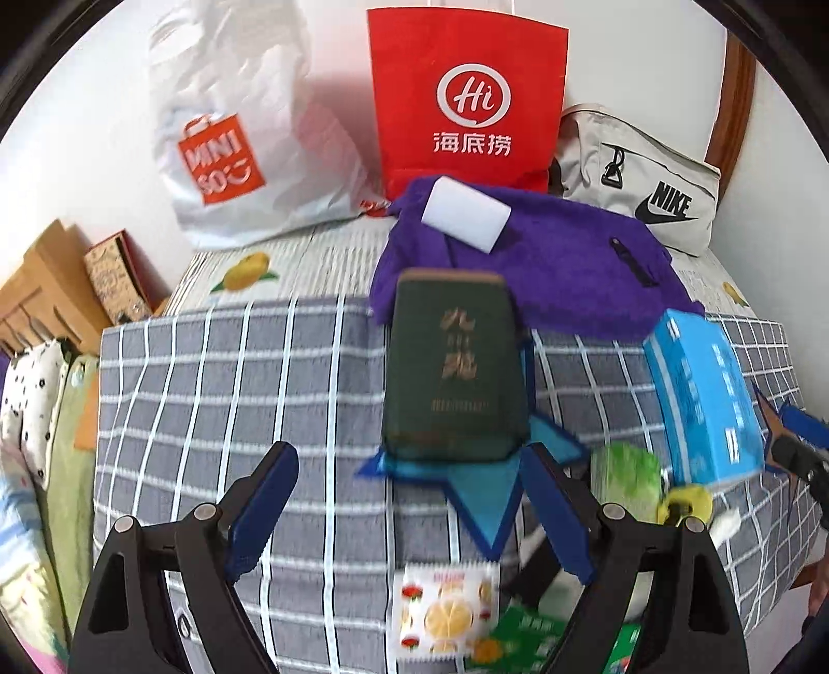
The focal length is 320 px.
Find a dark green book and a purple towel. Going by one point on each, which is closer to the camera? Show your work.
Dark green book: at (456, 394), depth ≈ 16.4 cm
Purple towel: at (583, 270), depth ≈ 30.9 cm
Comparison: 16.4 < 30.9
Answer: dark green book
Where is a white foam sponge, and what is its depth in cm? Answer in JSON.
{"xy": [459, 211], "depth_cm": 29.1}
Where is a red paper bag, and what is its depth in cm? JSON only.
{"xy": [485, 125], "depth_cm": 29.4}
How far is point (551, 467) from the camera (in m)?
0.09
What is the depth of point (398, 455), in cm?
19.5
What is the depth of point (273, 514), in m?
0.08
